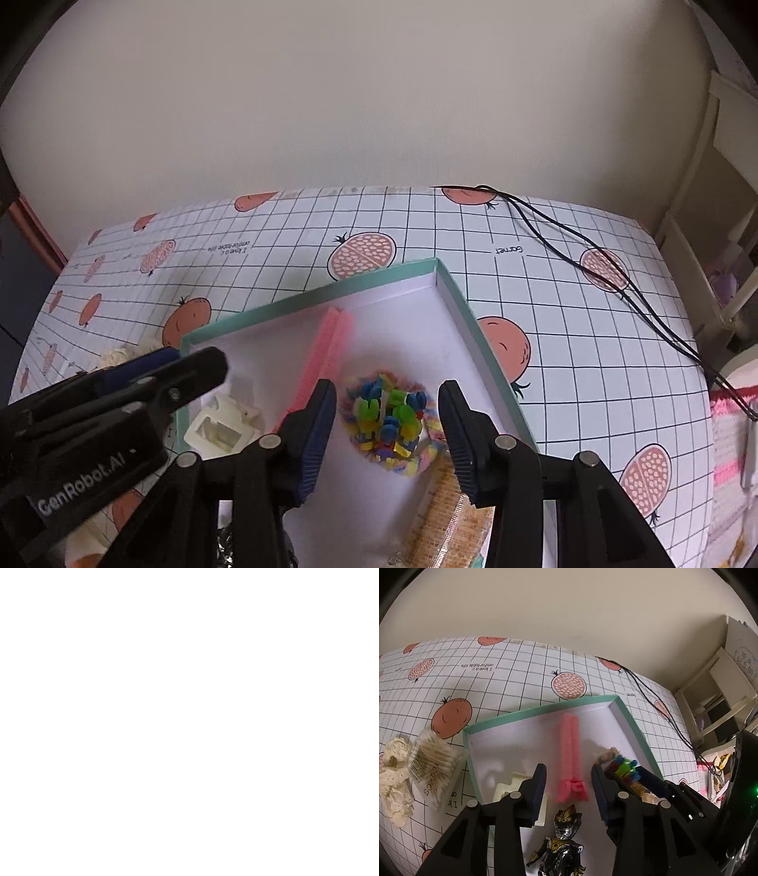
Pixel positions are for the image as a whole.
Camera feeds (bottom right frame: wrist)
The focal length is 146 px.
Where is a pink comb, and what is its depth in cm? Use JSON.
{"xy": [571, 755], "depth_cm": 16.0}
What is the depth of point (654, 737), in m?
0.262
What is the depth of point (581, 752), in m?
0.191
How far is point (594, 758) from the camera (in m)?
0.194
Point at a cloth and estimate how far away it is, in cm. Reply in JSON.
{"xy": [521, 667], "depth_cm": 23.2}
